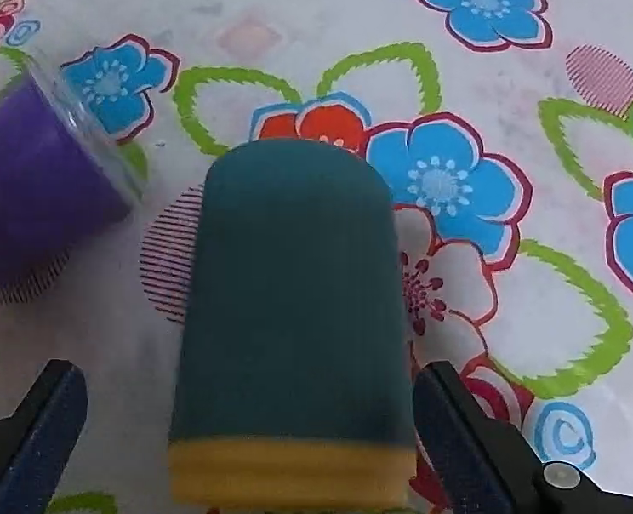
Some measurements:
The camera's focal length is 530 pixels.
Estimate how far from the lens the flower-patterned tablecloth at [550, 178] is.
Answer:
8.4in
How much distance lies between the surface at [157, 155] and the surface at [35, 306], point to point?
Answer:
3.4in
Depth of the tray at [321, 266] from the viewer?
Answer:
not in frame
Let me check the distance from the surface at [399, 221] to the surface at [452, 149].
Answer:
1.8in
